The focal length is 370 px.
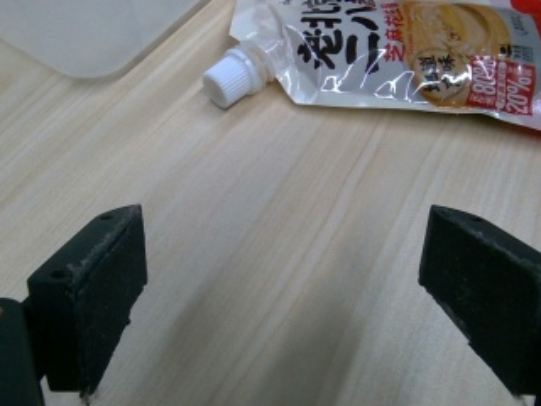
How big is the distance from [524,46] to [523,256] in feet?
0.462

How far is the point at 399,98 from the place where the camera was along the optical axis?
0.528ft

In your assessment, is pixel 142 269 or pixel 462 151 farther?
pixel 462 151

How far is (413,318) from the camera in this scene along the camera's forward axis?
0.414 ft

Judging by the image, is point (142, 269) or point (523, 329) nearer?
point (523, 329)

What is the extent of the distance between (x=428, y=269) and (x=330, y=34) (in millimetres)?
114

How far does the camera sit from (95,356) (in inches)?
2.67

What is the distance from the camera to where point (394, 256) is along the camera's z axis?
0.136 m

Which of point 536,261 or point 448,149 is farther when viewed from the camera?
point 448,149

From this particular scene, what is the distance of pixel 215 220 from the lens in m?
0.137

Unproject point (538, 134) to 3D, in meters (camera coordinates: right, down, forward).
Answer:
(0.119, -0.031, 0.169)

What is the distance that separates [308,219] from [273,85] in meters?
0.069

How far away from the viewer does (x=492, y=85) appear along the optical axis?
161mm

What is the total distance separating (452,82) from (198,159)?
4.44 inches

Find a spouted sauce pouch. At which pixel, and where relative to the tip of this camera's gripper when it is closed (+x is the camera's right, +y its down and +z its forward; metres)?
(420, 51), offset (0.060, -0.072, 0.049)

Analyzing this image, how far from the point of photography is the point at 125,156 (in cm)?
14.7

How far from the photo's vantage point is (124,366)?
0.112 m

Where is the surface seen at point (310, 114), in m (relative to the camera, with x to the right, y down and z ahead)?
(0.017, -0.040, 0.165)
